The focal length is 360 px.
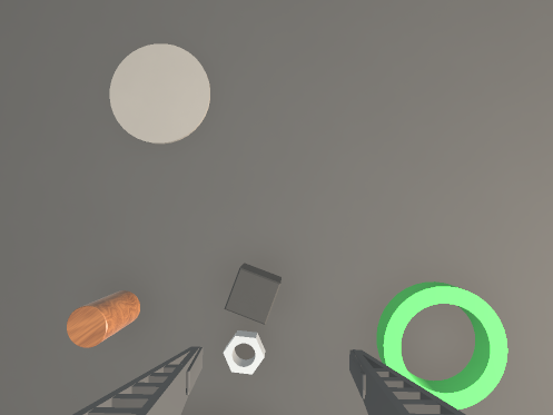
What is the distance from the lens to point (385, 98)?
0.342m

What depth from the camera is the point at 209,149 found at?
1.129ft

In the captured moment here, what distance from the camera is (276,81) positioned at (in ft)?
1.133

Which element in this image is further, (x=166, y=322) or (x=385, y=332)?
(x=166, y=322)

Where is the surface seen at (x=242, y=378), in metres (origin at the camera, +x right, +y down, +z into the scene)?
(-0.032, 0.160, 0.334)

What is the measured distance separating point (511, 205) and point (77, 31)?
0.449 m

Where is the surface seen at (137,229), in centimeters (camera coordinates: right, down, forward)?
(-13.3, 2.1, 34.2)

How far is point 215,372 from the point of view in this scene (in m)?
0.335

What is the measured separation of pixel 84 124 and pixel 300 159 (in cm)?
21.3

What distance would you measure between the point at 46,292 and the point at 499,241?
1.412 ft

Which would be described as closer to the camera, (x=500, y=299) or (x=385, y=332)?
(x=385, y=332)

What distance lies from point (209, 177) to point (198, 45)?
0.426ft

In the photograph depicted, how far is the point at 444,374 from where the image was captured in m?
0.330

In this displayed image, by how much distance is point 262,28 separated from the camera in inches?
13.70

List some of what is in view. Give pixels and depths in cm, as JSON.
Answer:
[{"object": "nut", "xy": [238, 362], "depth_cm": 32.5}, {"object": "cube", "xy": [253, 293], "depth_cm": 30.0}, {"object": "coaster", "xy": [159, 94], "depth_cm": 34.3}, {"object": "cylinder", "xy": [102, 318], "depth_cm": 27.5}]

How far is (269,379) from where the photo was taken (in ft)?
1.094

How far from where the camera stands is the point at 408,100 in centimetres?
34.2
